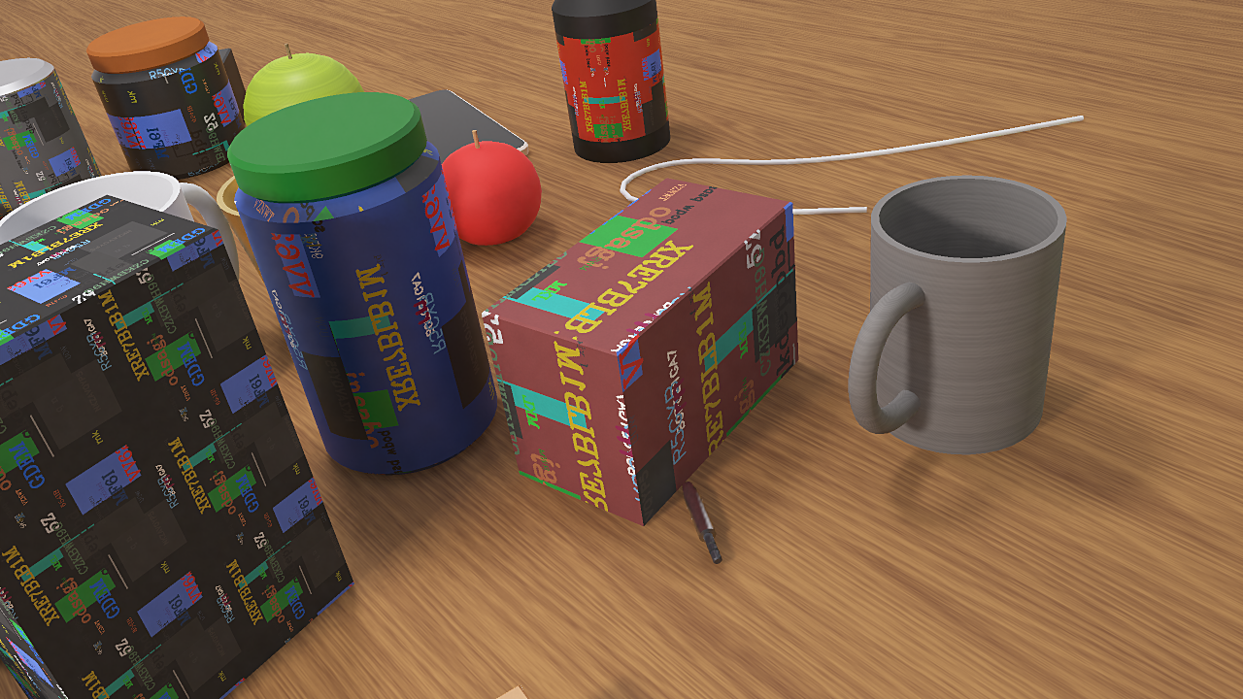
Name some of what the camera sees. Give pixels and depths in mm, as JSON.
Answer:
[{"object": "plug", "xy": [701, 519], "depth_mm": 392}, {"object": "mug", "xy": [958, 314], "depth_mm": 378}]

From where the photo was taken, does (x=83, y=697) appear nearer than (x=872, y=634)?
Yes

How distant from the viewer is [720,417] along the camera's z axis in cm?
43.0

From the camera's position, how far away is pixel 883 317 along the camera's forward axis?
36.8cm

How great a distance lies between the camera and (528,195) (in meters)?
0.588

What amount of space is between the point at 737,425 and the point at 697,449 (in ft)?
0.106

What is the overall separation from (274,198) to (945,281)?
0.242m

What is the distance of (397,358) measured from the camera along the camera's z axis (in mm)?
410

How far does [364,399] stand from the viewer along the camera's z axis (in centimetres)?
41.8

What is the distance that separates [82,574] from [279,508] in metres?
0.068

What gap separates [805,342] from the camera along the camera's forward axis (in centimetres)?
49.1

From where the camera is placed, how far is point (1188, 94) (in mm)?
665

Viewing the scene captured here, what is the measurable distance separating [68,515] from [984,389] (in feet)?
1.025

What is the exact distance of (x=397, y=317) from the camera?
1.317ft

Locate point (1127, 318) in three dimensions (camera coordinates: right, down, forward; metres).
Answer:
(0.231, -0.014, 0.474)

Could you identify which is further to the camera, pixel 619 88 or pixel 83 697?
pixel 619 88

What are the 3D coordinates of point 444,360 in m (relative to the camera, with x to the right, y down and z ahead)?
(-0.072, 0.005, 0.423)

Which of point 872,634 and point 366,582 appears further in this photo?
point 366,582
